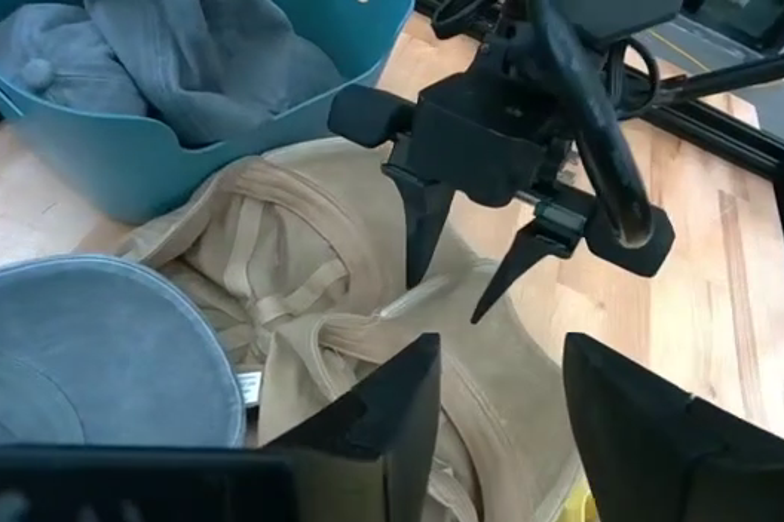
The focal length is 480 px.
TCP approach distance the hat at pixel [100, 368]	11.0 centimetres
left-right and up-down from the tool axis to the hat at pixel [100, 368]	Left 18.4 centimetres / down 7.2 centimetres
